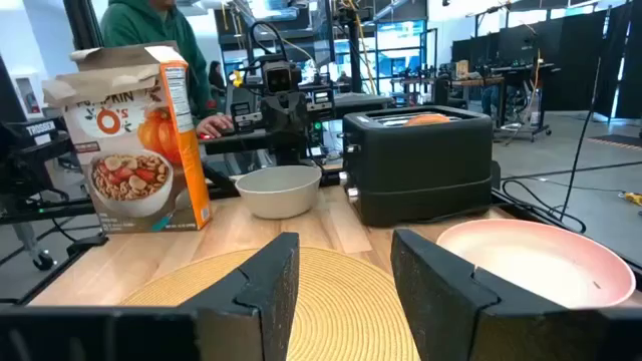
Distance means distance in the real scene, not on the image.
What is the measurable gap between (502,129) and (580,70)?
50.93 inches

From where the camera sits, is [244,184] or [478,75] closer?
[244,184]

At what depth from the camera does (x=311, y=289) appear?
0.402 meters

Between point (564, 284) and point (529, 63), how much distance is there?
5.196 m

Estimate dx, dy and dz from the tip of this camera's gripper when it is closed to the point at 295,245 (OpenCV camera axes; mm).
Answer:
(-17, -1, -16)

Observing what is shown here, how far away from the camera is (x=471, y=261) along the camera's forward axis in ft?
1.414

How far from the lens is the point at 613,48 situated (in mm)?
4337

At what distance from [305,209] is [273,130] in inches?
6.54

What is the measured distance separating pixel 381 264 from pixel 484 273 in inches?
15.02

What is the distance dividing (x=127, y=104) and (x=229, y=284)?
547 mm

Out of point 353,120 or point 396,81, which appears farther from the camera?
point 396,81

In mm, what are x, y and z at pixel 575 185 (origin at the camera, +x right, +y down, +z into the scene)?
(2310, 18, 2895)

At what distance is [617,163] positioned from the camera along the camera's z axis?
328.3 cm

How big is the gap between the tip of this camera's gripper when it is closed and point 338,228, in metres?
0.455

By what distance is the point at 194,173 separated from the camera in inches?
23.01

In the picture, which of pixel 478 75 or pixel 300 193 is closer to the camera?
pixel 300 193

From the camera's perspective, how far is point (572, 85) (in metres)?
4.619

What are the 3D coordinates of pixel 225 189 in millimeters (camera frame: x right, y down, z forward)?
(-214, 14, 754)

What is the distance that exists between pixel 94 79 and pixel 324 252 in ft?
1.433

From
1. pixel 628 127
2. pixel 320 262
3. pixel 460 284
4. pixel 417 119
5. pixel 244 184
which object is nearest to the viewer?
pixel 460 284

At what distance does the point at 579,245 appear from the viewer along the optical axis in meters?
0.412

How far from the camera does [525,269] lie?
0.404 meters

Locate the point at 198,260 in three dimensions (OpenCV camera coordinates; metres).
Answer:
(-0.182, 0.118, 0.495)

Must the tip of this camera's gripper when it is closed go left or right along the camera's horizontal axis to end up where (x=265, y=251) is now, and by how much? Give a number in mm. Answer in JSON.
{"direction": "left", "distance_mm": 24}

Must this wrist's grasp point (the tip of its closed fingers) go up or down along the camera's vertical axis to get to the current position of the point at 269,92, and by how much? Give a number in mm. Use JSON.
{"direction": "up", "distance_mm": 178}

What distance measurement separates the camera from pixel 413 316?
9.3 centimetres

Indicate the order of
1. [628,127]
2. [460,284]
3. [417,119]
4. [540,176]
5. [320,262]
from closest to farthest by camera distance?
[460,284] < [320,262] < [417,119] < [540,176] < [628,127]
